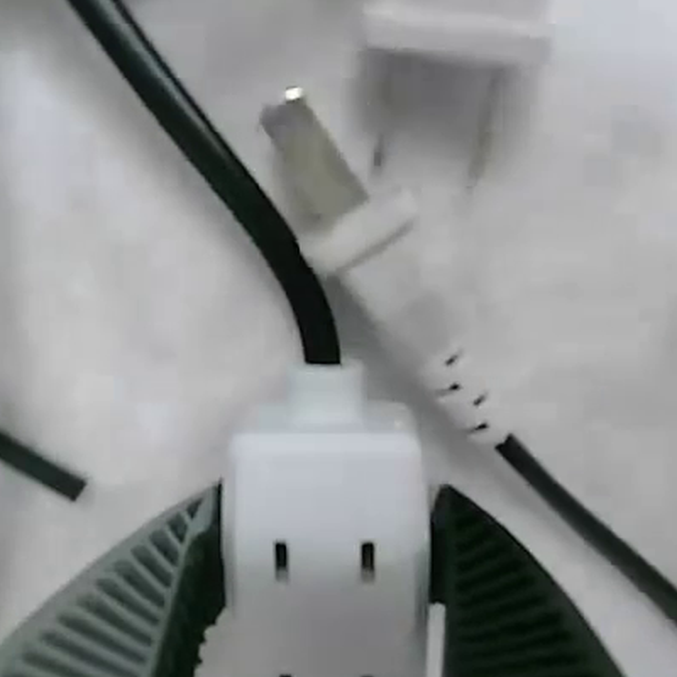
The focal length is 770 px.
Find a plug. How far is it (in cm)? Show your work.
Location: (325, 506)
Endpoints: (224, 548), (427, 548)
Span in the image = 427 − 224 = 203 px
Real span ≈ 2.7 cm
Distance = focal length × real span ÷ span in the image = 770 × 2.7 ÷ 203 = 10.2 cm
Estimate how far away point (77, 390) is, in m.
0.11
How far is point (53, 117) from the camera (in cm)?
9.9
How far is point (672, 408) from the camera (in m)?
0.10
